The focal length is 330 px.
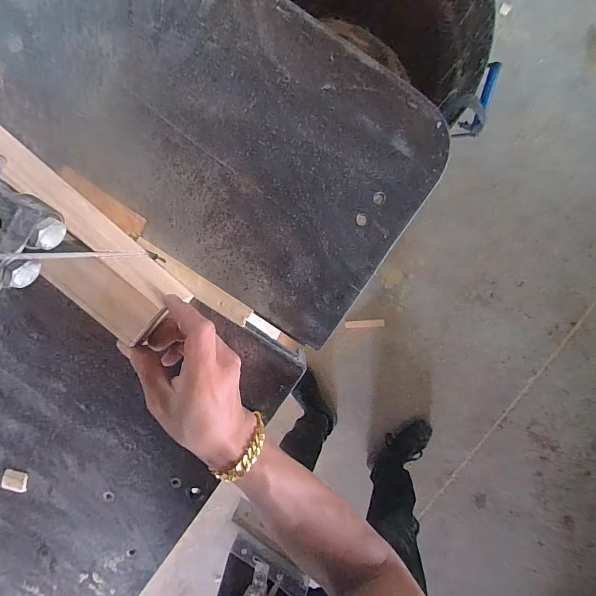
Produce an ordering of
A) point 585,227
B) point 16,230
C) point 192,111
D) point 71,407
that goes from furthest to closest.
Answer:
point 585,227
point 71,407
point 192,111
point 16,230

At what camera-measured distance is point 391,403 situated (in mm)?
1136

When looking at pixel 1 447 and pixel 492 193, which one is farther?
pixel 492 193

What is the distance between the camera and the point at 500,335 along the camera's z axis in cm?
104.2

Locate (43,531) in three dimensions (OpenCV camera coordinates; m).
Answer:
(-0.269, 0.247, 0.349)

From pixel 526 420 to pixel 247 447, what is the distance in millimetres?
1103

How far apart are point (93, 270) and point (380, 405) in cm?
108.1

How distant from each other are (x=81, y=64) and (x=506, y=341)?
1.210m

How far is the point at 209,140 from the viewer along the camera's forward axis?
0.281 m

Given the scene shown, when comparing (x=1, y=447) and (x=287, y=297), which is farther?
(x=1, y=447)

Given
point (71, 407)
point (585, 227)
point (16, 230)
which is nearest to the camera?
point (16, 230)

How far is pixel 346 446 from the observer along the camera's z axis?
3.693ft

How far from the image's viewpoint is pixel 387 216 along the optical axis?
0.931ft

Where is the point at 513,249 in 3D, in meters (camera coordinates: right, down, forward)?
(0.625, -0.142, 0.948)

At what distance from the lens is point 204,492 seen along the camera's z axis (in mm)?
339

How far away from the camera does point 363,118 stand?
27.3 cm

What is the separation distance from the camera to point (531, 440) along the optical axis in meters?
1.062

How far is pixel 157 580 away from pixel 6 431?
1330mm

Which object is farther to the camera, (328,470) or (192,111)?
(328,470)

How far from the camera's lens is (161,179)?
28.6cm

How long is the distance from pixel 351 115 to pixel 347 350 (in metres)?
0.894

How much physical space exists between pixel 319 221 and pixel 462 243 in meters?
0.811

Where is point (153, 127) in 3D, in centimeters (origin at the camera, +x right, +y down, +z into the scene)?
(-12.4, -14.6, 28.1)
